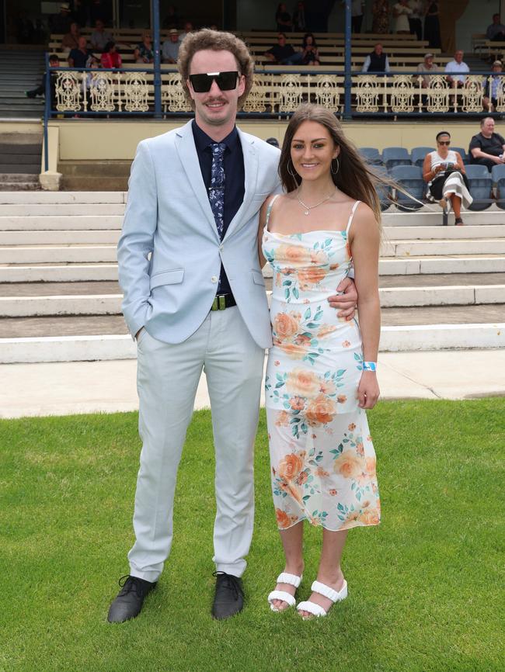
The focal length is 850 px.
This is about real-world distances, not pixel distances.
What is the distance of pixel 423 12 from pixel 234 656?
74.7ft

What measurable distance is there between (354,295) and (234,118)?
828 millimetres

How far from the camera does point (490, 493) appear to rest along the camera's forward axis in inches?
170

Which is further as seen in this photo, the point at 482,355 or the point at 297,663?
the point at 482,355

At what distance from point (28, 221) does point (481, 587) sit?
8799mm

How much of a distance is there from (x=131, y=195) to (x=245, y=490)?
1.24 m

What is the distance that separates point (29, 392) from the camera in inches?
244

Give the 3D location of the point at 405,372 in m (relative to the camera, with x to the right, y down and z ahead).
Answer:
(1.21, 0.29, 6.70)

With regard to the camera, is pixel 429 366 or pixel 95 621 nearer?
pixel 95 621

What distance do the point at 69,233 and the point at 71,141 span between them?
4962 mm

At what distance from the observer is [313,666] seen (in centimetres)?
292

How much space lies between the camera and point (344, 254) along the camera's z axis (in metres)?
3.05

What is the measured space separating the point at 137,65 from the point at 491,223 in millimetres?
8201

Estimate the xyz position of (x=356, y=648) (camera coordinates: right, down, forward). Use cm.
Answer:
(37, 112, 303)

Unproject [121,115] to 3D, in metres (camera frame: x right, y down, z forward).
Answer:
(-2.52, -4.26, 16.30)

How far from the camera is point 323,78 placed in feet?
53.8

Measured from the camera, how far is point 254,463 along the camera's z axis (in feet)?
15.7

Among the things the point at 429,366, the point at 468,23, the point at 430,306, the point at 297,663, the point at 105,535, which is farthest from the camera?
the point at 468,23

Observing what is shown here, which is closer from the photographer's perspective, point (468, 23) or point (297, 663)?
point (297, 663)

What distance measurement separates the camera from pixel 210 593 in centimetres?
344

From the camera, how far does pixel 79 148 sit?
15070 mm

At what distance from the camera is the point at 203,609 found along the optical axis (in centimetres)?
331

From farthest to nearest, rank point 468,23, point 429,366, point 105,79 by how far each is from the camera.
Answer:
point 468,23 > point 105,79 > point 429,366
